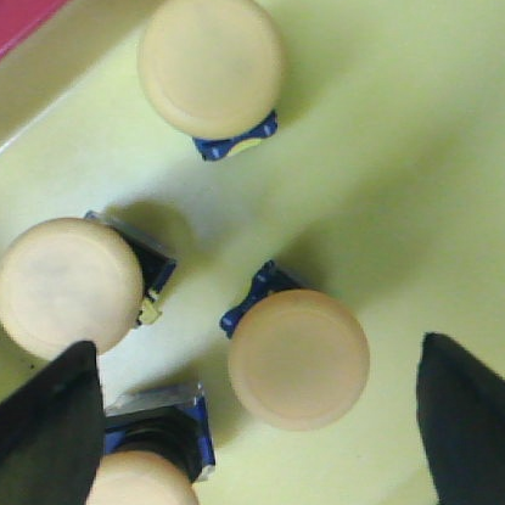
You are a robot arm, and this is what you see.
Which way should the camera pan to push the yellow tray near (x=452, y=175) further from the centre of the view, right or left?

Left.

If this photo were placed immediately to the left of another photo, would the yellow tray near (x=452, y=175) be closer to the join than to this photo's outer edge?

Yes.

